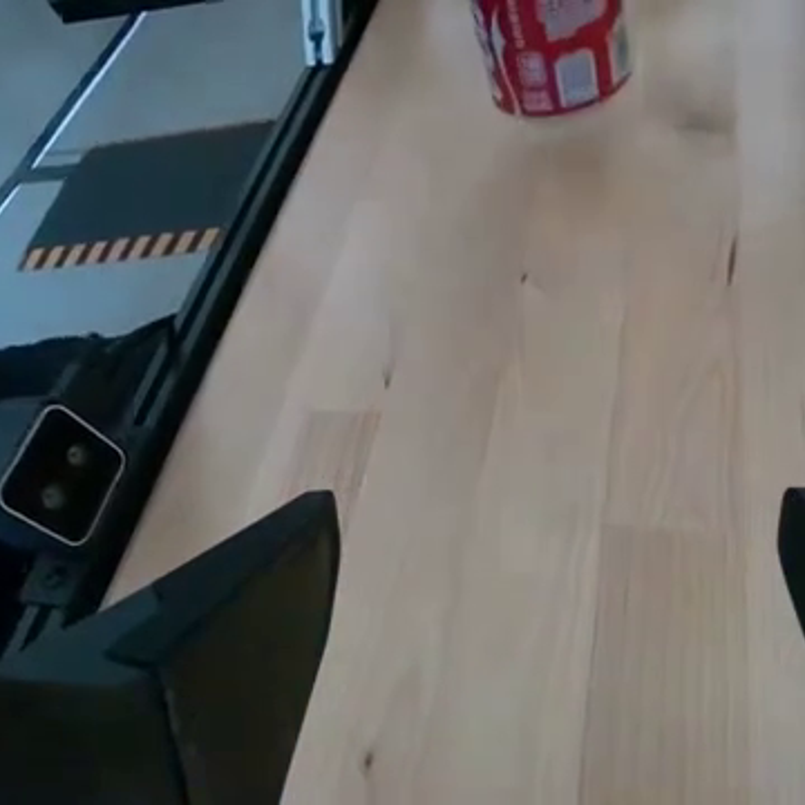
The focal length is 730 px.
To bring the jaws onto the red can vertically in the wrist view, the gripper should travel 93 mm up.
The gripper's remaining advance to be level with the red can is 270 mm.
